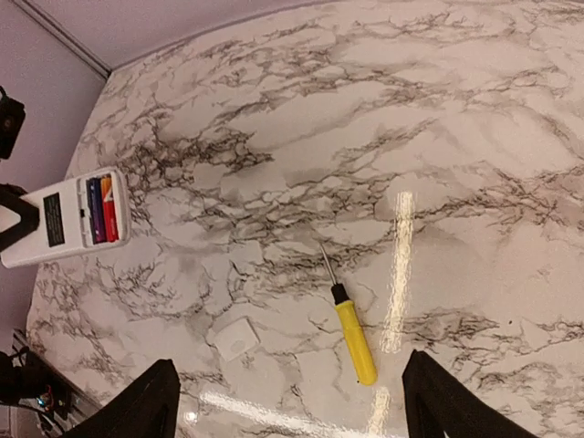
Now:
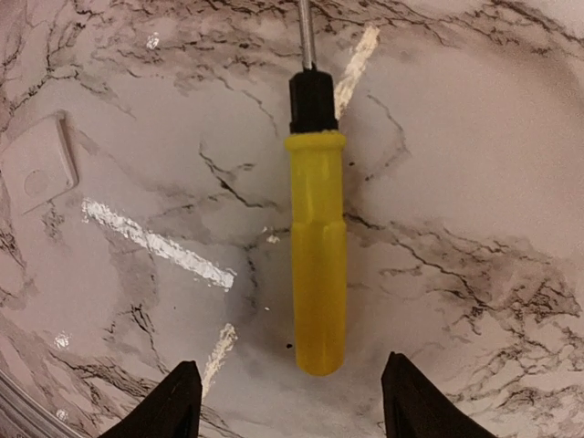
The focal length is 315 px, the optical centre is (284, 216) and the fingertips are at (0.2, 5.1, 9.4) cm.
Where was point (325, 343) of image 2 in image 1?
[365, 368]
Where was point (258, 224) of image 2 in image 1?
[335, 338]
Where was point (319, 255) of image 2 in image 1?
[353, 340]
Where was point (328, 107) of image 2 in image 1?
[344, 293]
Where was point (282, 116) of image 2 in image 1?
[331, 300]
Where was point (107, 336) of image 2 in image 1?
[278, 406]
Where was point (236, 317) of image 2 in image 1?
[335, 376]
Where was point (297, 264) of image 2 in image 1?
[348, 344]
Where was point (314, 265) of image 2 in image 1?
[352, 342]
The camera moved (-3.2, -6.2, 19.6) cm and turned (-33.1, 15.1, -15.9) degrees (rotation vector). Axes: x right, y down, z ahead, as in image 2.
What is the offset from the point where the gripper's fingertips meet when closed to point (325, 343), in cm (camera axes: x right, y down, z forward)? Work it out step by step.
In image 1: (365, 368)
Lens distortion: too large to triangulate
Depth by eye ≈ 9.5 cm
Right of the camera ≈ 1.3 cm
Down from the camera ≈ 4.1 cm
From the fingertips = (right, down, depth) − fingertips = (1.3, 4.1, 9.5) − (0.2, 5.1, 9.4) = (1.1, -1.0, 0.1) cm
Would closing now pinch that exact spot? maybe
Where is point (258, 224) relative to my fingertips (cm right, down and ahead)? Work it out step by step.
In image 1: (335, 338)
Lens distortion: too large to triangulate
Depth by eye ≈ 10.7 cm
Right of the camera = (x − centre x) × depth ÷ focal length = (258 − 284) × 10.7 ÷ 315 = -0.9 cm
Down from the camera = (y − centre y) × depth ÷ focal length = (224 − 216) × 10.7 ÷ 315 = 0.3 cm
From the fingertips = (right, down, depth) − fingertips = (-0.9, 0.3, 10.7) − (0.2, 5.1, 9.4) = (-1.1, -4.8, 1.3) cm
Would closing now pinch that exact spot? no
